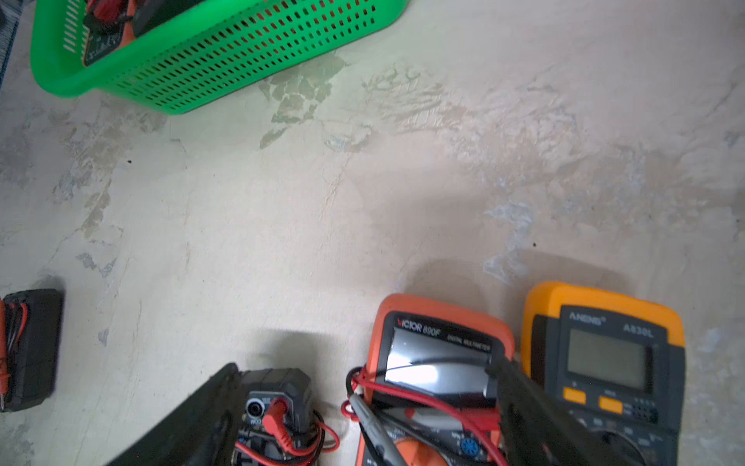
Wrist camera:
Operator: left or right of the jaws: the orange multimeter seen at 435,342
Options: left | right
Robot: right
Operator: left or right of the jaws: the basket seen at 229,42
Options: right | left
Robot: left
Operator: left or right of the jaws: the black multimeter seen at 603,343
Options: right | left
Robot: right
